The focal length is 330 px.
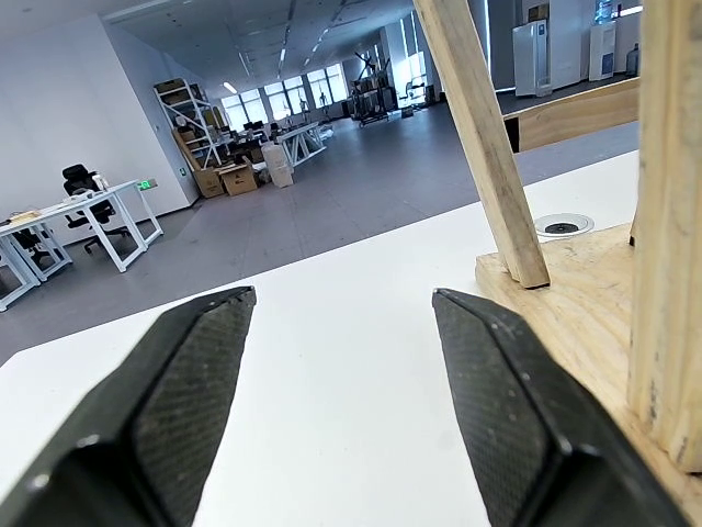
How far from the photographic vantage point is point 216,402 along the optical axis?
2.98 inches

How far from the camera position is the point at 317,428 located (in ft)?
0.72

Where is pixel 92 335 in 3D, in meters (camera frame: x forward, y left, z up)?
(0.431, 0.334, -0.071)

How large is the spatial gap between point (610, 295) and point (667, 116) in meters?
0.16

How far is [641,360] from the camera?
0.14 metres

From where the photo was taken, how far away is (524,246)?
22.2cm

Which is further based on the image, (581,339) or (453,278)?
(453,278)

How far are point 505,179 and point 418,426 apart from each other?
0.525ft

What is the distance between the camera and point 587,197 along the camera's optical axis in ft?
1.33

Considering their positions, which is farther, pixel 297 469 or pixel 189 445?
pixel 297 469

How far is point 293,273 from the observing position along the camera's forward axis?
0.44 m

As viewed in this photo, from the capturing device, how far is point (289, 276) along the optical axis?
0.43 meters

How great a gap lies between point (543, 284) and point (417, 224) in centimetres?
25.3

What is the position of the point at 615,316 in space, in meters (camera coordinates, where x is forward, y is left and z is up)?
(0.204, -0.162, -0.022)

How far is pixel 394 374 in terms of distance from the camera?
24.3 centimetres

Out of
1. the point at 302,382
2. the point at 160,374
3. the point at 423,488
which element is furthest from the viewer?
the point at 302,382

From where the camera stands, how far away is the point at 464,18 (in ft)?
0.59

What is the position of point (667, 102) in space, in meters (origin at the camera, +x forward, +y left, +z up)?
(0.090, -0.087, 0.049)

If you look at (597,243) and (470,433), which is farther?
(597,243)

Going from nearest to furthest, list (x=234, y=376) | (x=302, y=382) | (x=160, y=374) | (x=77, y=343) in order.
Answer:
1. (x=160, y=374)
2. (x=234, y=376)
3. (x=302, y=382)
4. (x=77, y=343)

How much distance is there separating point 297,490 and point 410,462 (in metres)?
0.07

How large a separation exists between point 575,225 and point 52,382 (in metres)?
0.59

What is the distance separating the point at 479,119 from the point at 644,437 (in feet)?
0.57
